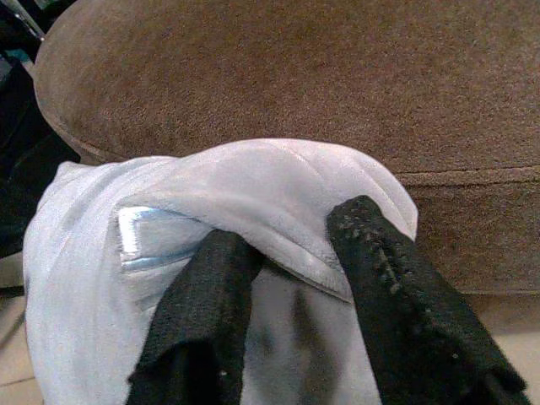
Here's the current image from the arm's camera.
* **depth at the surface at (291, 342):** 10.2 cm
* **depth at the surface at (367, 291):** 7.4 cm
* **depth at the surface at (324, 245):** 10.0 cm
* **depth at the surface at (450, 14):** 13.9 cm
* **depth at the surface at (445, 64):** 13.5 cm
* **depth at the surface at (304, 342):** 10.2 cm
